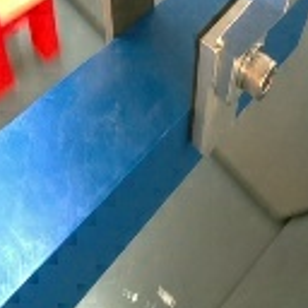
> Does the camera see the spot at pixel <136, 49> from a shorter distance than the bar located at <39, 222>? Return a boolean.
false
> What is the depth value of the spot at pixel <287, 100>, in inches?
Roughly 14.1 in.
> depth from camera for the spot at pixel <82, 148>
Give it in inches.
Looks like 4.4 in.
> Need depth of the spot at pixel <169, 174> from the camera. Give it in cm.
It's roughly 13.0 cm from the lens.
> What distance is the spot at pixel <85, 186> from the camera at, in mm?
Maybe 106 mm.
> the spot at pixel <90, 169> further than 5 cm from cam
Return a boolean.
true
